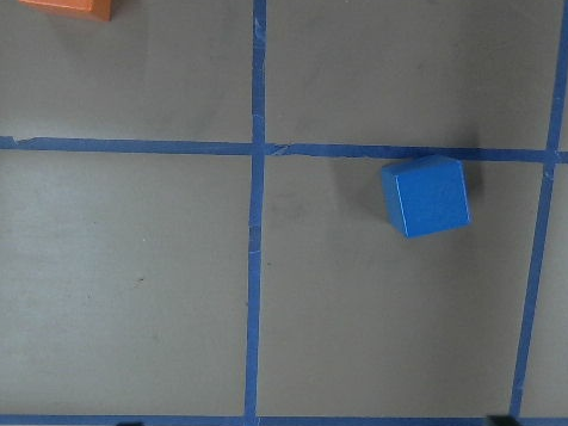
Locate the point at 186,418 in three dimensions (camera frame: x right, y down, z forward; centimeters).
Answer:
(-8.5, 18.0, 47.9)

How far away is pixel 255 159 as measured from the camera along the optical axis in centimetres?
44.0

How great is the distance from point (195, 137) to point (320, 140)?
98 millimetres

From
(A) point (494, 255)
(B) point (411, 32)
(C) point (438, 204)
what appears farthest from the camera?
(A) point (494, 255)

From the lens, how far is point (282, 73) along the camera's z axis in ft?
1.408

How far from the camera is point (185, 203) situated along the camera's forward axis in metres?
0.443

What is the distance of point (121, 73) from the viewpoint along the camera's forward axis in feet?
1.384

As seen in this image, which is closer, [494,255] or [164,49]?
[164,49]

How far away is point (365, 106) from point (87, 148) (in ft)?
0.718

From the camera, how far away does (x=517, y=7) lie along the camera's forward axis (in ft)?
1.415

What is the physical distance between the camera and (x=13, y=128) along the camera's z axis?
0.424 m

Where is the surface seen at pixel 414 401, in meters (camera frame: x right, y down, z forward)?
(0.115, 0.167, 0.489)

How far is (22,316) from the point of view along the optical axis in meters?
0.452

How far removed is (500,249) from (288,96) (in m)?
0.217

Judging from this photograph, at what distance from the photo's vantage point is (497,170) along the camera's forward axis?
0.454 metres

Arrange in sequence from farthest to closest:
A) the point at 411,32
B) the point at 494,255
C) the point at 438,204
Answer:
the point at 494,255, the point at 411,32, the point at 438,204

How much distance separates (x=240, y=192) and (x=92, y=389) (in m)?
0.214

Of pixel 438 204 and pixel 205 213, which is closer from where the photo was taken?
pixel 438 204

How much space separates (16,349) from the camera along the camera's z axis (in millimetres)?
457

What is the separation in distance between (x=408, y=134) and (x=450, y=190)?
0.066 m

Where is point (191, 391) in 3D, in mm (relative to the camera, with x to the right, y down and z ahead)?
(-80, 155, 474)

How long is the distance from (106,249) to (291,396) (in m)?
0.202
